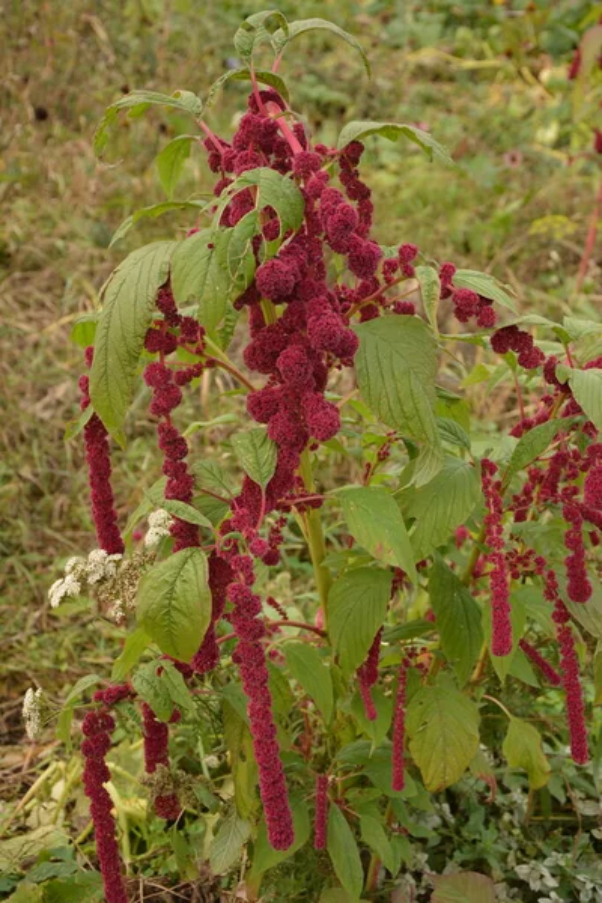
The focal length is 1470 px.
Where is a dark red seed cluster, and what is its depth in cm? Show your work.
Location: (100, 474)
Endpoints: (86, 349), (112, 554)
Apparent size = sqrt((112 - 86)^2 + (554 - 349)^2) = 207 px
Physical size: about 17.2 cm
Distance from the camera = focal length * physical size / apparent size = 1470 * 17.2 / 207 = 122.1 cm
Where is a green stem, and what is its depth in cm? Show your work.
Location: (315, 539)
Endpoints: (306, 449), (327, 628)
Apparent size = sqrt((327 - 306)^2 + (628 - 449)^2) = 180 px
Physical size: about 16.0 cm
Distance from the camera = focal length * physical size / apparent size = 1470 * 16.0 / 180 = 130.7 cm
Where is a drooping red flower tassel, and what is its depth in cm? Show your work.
Location: (261, 703)
Endpoints: (237, 556), (282, 848)
Apparent size = sqrt((282 - 237)^2 + (848 - 556)^2) = 295 px
Physical size: about 22.0 cm
Distance from the camera = focal length * physical size / apparent size = 1470 * 22.0 / 295 = 109.6 cm
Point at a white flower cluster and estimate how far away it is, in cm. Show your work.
Location: (83, 575)
Endpoints: (48, 596), (122, 556)
Apparent size = sqrt((122 - 48)^2 + (596 - 556)^2) = 84 px
Physical size: about 7.1 cm
Distance from the camera = focal length * physical size / apparent size = 1470 * 7.1 / 84 = 124.2 cm
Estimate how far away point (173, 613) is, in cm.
108.5
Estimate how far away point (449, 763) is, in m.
1.30
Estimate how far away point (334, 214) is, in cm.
106.4
